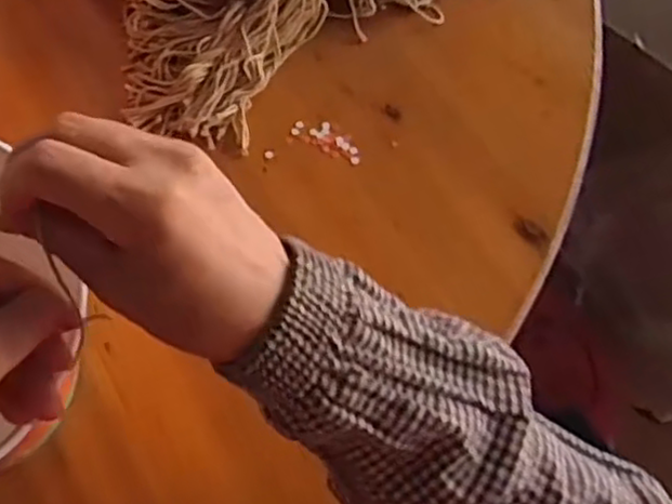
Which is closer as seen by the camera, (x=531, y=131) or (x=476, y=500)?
(x=476, y=500)

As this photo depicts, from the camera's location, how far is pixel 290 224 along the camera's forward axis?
49.2 cm

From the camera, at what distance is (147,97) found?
49.7cm

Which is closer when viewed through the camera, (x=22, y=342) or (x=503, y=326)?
(x=22, y=342)

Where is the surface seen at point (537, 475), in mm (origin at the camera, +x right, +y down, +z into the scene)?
(73, 84, 332)

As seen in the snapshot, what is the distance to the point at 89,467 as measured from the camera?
1.320 ft

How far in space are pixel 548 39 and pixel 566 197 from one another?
13.5cm

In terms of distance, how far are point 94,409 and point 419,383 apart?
19.9 cm

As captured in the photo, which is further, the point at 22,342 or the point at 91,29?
the point at 91,29

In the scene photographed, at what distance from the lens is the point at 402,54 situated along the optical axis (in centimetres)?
56.2

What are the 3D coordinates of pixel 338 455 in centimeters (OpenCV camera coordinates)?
(-0.3, 7.9, 31.5)

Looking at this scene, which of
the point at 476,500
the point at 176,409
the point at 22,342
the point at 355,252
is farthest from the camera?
the point at 355,252

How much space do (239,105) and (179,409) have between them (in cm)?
20.9

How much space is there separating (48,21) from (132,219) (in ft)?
1.20

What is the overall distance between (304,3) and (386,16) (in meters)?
0.08

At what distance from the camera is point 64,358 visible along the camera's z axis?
0.29m

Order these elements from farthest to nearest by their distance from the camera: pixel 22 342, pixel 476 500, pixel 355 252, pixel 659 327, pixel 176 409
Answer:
pixel 659 327 > pixel 355 252 > pixel 176 409 > pixel 476 500 > pixel 22 342

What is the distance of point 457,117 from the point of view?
0.55 meters

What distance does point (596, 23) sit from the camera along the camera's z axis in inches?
23.82

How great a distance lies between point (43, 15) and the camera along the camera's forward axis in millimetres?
521

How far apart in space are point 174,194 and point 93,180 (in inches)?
1.06

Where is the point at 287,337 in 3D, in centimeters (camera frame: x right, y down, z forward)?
(-1.9, 2.9, 27.3)

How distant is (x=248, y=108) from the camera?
51.6 cm
